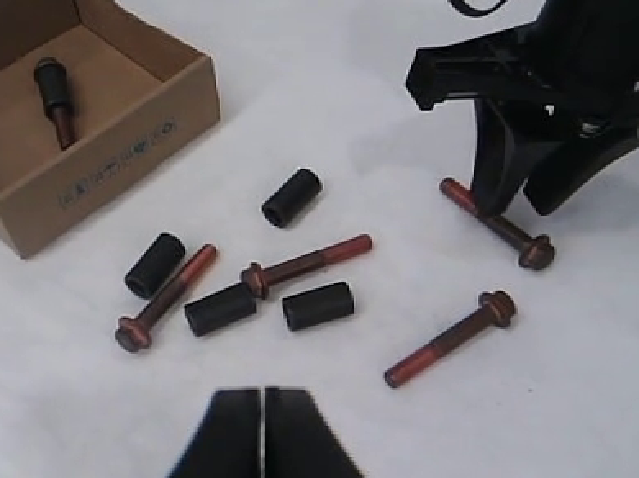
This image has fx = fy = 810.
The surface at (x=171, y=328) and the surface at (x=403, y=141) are 17.9 centimetres apart.
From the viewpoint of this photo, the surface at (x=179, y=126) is 47.0 centimetres away.
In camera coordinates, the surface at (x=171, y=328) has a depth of 41.0 centimetres.
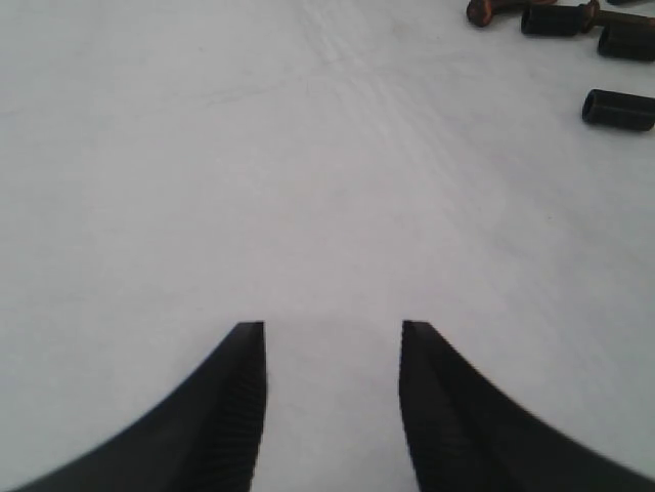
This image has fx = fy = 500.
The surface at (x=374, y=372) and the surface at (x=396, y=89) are 17.2 centimetres apart.
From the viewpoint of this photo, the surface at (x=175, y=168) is 25.7 centimetres away.
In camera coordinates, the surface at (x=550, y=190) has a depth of 25.2 centimetres.
